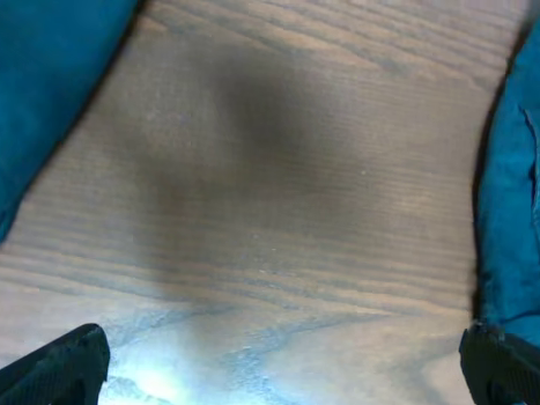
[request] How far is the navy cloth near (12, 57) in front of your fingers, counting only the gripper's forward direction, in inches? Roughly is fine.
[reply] around 6 in
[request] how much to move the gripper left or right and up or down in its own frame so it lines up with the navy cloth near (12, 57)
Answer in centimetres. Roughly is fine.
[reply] left by 14 cm and up by 6 cm
